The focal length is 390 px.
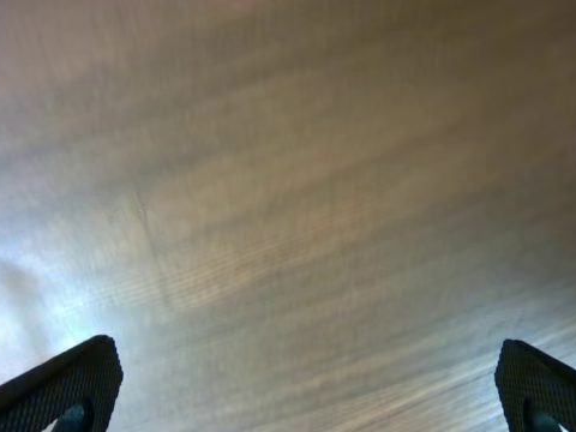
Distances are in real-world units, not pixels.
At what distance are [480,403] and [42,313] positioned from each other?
0.325m

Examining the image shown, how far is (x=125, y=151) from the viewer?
0.996 feet

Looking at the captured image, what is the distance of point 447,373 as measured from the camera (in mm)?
274

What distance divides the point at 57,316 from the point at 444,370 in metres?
0.286

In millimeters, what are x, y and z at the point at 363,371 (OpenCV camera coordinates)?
(54, 112, 278)

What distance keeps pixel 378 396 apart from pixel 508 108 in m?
0.239

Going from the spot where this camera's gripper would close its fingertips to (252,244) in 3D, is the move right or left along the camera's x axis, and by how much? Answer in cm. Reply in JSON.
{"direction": "left", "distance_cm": 3.1}

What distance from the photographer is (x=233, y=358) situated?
0.931 feet

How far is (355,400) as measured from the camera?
0.906 ft

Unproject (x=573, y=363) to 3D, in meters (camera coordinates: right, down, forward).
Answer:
(0.208, 0.108, 0.271)

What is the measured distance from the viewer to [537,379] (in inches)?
3.01

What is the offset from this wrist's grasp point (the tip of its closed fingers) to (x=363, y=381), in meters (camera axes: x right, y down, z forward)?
(0.049, 0.084, 0.182)

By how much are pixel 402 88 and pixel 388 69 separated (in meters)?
0.019

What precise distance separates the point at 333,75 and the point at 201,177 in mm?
129

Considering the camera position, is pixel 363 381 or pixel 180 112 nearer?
pixel 363 381

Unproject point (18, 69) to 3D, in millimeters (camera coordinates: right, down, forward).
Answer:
(-211, -116, 315)

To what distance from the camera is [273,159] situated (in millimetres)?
297

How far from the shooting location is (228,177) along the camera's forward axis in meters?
0.297

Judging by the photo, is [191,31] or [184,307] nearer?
[184,307]

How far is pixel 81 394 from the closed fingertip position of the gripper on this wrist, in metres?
0.049

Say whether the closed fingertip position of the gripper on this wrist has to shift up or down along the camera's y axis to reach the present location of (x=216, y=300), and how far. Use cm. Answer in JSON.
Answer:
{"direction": "down", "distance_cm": 2.7}

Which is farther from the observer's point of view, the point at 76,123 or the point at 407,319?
the point at 76,123

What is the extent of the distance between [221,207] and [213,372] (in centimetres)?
12.0

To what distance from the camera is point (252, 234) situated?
292 millimetres

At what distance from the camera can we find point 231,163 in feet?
0.979
